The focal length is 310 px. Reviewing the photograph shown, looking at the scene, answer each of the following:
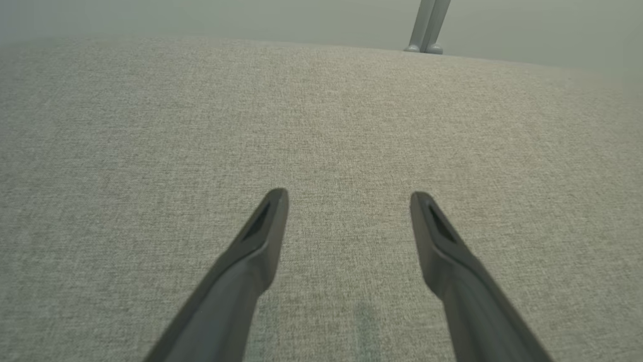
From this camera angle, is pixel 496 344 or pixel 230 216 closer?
pixel 496 344

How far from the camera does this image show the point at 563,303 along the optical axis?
0.147 m

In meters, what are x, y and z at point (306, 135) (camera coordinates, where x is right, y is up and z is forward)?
(-0.010, 0.032, 0.220)

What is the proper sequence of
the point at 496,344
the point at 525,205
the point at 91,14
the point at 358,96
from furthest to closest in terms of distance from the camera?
the point at 91,14, the point at 358,96, the point at 525,205, the point at 496,344

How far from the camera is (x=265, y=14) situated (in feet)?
1.776

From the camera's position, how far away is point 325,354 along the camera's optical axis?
12.5cm

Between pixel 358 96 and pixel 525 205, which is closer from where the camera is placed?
pixel 525 205

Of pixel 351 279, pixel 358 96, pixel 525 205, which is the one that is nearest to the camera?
pixel 351 279

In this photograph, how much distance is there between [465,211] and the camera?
184 millimetres

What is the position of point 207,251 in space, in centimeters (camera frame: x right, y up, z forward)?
(-5.6, -3.5, 15.3)

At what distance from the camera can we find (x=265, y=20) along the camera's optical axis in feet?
1.799

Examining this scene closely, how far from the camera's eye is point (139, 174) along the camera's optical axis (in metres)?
0.184

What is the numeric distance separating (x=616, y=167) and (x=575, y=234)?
10.6cm

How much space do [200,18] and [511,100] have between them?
48.3 centimetres

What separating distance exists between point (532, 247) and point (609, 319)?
0.171ft

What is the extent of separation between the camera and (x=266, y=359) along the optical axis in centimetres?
12.3

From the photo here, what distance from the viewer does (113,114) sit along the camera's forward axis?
0.220m

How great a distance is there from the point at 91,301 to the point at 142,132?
114mm

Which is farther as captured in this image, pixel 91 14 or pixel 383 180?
pixel 91 14

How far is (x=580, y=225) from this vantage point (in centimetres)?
18.5

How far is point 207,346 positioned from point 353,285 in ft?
0.314

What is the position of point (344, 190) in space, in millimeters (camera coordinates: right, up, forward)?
(15, -5, 188)

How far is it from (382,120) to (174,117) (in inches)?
5.93
